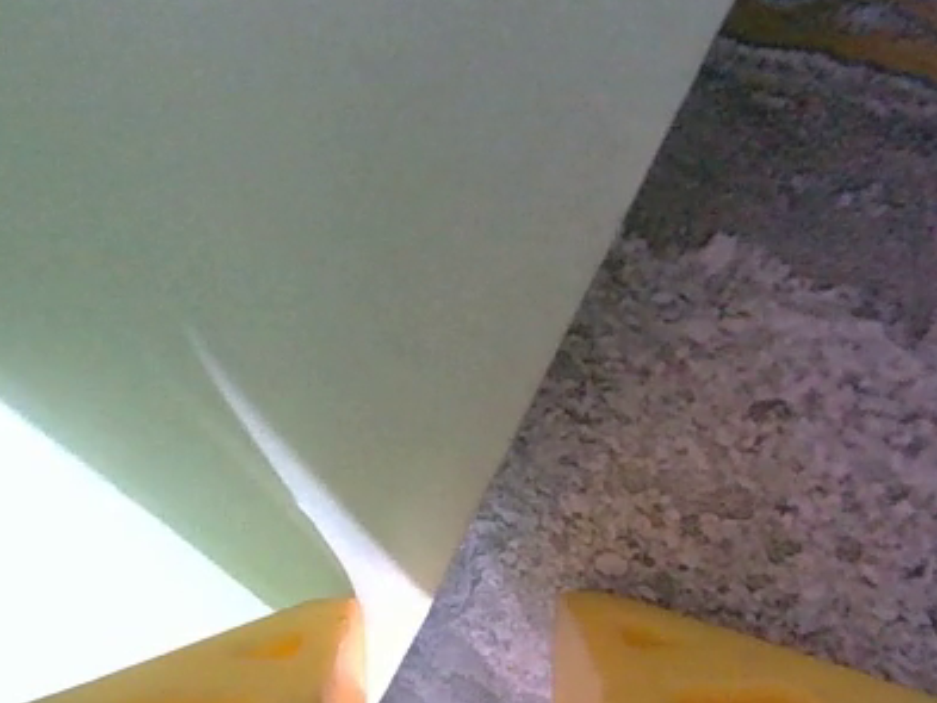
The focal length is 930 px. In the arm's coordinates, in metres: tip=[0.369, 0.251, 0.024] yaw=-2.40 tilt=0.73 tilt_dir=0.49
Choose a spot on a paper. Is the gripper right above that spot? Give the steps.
Paper: pixel (284, 70)
Going straight down, the gripper lands at: (506, 604)
Error right in the image ≈ -0.017 m
Error up in the image ≈ 0.055 m
Image right, in the arm's axes = (cos(yaw), sin(yaw)) = (cos(-2.40), sin(-2.40)) = (-0.737, -0.675)
Image up, in the arm's axes = (-sin(yaw), cos(yaw)) = (0.675, -0.737)
Move = error right × image right + error up × image up = -0.017 × (-0.737, -0.675) + 0.055 × (0.675, -0.737) = (0.050, -0.029) m
Target = tip + move = (0.369, 0.251) + (0.050, -0.029) = (0.419, 0.222) m
Distance to move = √(0.050² + (-0.029)²) = 0.058 m
Lined up (within 0.02 m)? 0.058 ≥ 0.02, so no
